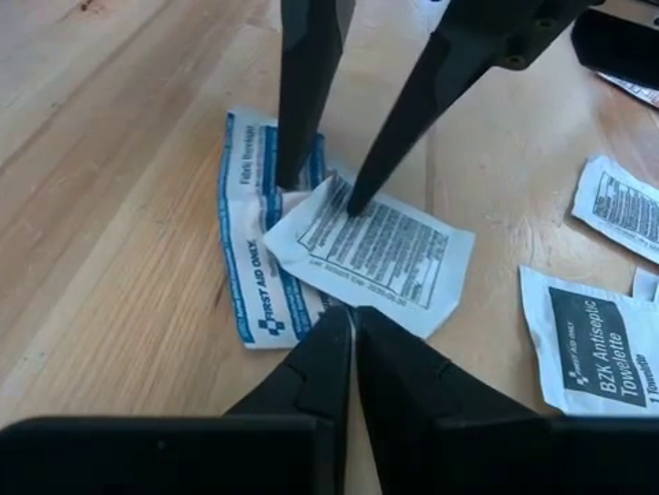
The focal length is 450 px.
Q1. How much more remote from the camera is the spot at [391, 189] than the BZK Antiseptic Towelette packet seen at [606, 360]? Measure in mm.
A1. 25 millimetres.

Q2. Looking at this photo, is the spot at [214, 289] or the spot at [124, 105] farther from where the picture was taken?
A2. The spot at [124, 105].

Q3. Judge whether the spot at [13, 61] lies more than 65 millimetres away from the camera. Yes or no?
A3. Yes.

